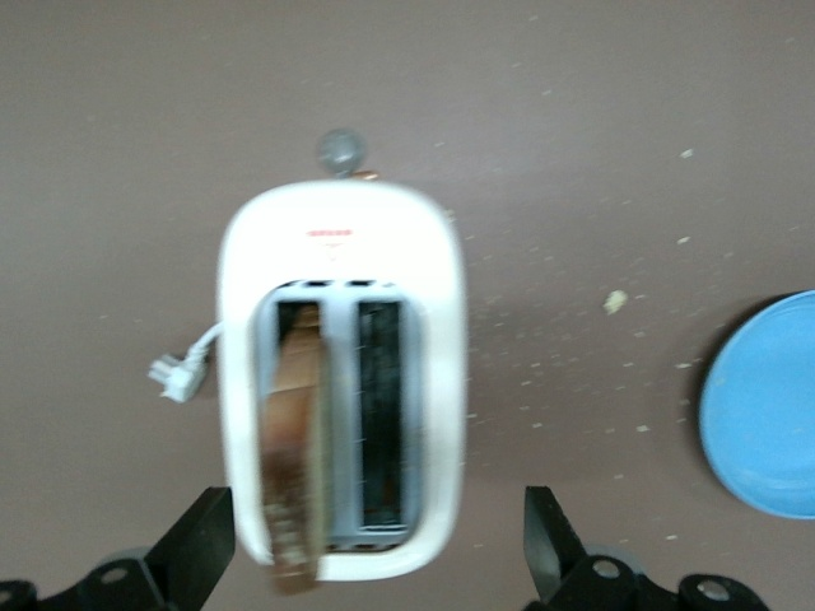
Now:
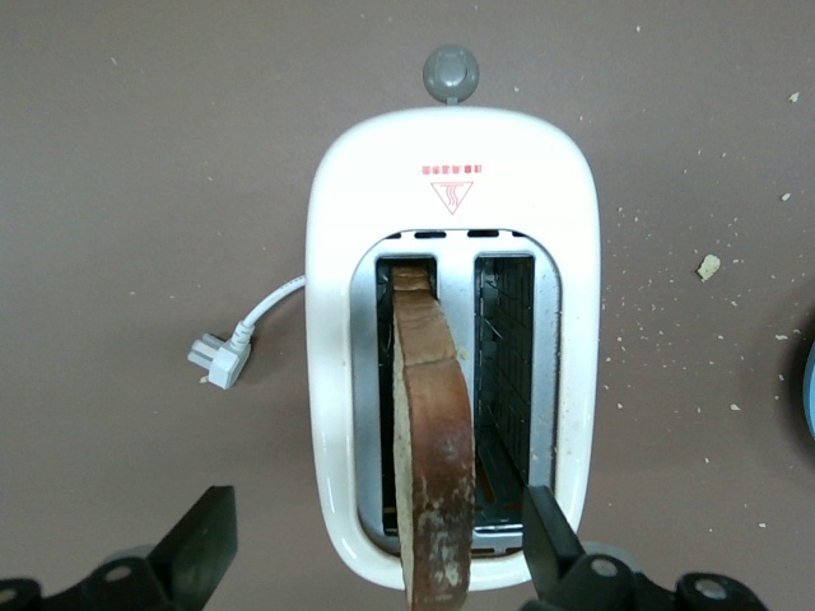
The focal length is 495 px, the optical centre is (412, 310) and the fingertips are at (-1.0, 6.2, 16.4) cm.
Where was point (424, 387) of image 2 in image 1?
[279, 409]
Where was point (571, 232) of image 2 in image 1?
[429, 283]
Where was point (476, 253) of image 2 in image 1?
[358, 299]
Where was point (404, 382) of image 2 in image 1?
[268, 404]
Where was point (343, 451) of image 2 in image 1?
[249, 458]
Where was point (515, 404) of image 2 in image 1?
[391, 424]
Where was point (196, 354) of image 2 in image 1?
[155, 372]
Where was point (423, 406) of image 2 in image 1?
[275, 423]
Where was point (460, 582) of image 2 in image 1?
[303, 562]
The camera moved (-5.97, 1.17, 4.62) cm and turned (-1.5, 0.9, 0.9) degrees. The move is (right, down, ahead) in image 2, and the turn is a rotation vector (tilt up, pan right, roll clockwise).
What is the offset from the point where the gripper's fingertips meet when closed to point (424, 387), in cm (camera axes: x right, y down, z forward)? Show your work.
In image 1: (279, 409)
Lens distortion: small
Without the rotation = (279, 409) rotated by (1.5, -0.9, -0.9) degrees = (273, 398)
Parallax in x = 273 − 424 = -151 px
Pixels from centre = 273 − 412 = -139 px
Depth = (focal length × move right − pixels from centre × move ahead) / parallax = (495 × (-5.97) − (-139) × 4.62) / (-151) = (-2955.15 − (-642.18)) / (-151) = -2312.97 / (-151) = 15.3 cm
Right of the camera = (x − centre x) × depth / focal length = (424 − 412) × 15.3 / 495 = 0.4 cm
Down from the camera = (y − centre y) × depth / focal length = (387 − 310) × 15.3 / 495 = 2.4 cm
From the fingertips = (right, down, depth) − fingertips = (0.4, 2.4, 15.3) − (-1.0, 6.2, 16.4) = (1.4, -3.8, -1.1) cm
Between the fingers? no
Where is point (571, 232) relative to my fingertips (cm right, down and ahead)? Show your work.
In image 1: (429, 283)
Lens distortion: small
Without the rotation = (429, 283) rotated by (1.5, -0.9, -0.9) degrees = (421, 270)
Parallax in x = 421 − 571 = -150 px
Pixels from centre = 421 − 412 = 9 px
Depth = (focal length × move right − pixels from centre × move ahead) / parallax = (495 × (-5.97) − 9 × 4.62) / (-150) = (-2955.15 − 41.58) / (-150) = -2996.73 / (-150) = 20.0 cm
Right of the camera = (x − centre x) × depth / focal length = (571 − 412) × 20.0 / 495 = 6.4 cm
Down from the camera = (y − centre y) × depth / focal length = (232 − 310) × 20.0 / 495 = -3.2 cm
From the fingertips = (right, down, depth) − fingertips = (6.4, -3.2, 20.0) − (-1.0, 6.2, 16.4) = (7.4, -9.4, 3.6) cm
Between the fingers? no
